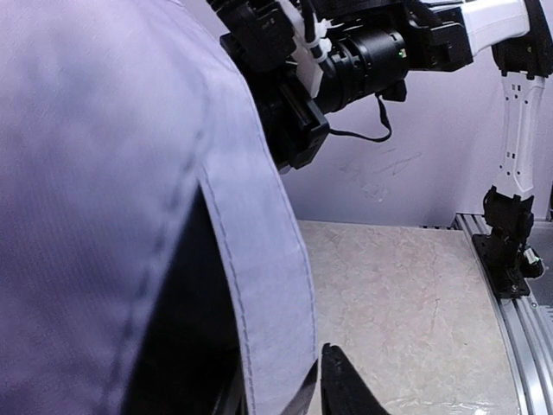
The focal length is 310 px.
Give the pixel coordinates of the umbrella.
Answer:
(104, 173)

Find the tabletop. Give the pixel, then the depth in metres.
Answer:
(406,295), 0.438 metres

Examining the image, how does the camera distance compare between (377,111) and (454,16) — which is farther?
(377,111)

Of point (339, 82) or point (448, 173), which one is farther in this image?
point (448, 173)

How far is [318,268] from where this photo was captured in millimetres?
529

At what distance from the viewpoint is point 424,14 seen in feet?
0.613

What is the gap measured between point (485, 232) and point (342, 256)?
348 mm

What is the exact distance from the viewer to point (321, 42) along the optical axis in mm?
132

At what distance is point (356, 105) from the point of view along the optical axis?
646 millimetres

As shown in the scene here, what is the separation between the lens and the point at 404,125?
0.632m

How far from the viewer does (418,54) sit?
0.208 metres

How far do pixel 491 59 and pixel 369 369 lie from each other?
2.186ft

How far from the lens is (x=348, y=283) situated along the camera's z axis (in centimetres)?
48.5

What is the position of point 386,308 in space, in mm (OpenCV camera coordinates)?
(163, 149, 419)

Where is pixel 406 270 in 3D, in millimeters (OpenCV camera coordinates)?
(227, 109, 496)

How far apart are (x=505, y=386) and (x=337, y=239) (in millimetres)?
424

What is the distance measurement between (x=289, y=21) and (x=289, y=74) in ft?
0.199

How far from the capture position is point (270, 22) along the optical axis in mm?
110

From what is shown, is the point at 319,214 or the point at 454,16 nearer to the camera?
the point at 454,16
